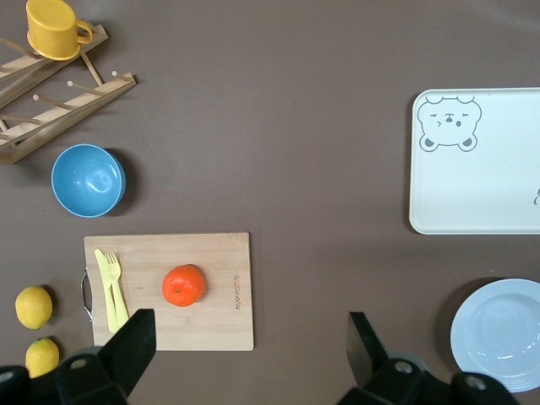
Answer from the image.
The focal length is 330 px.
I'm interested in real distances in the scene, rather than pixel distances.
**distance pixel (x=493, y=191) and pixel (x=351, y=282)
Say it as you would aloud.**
Three hundred fourteen millimetres

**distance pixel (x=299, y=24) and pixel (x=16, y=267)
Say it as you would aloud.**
Seven hundred forty-four millimetres

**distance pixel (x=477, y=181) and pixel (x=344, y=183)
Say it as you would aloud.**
Two hundred forty-five millimetres

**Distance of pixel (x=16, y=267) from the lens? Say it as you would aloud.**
Six hundred seventy-one millimetres

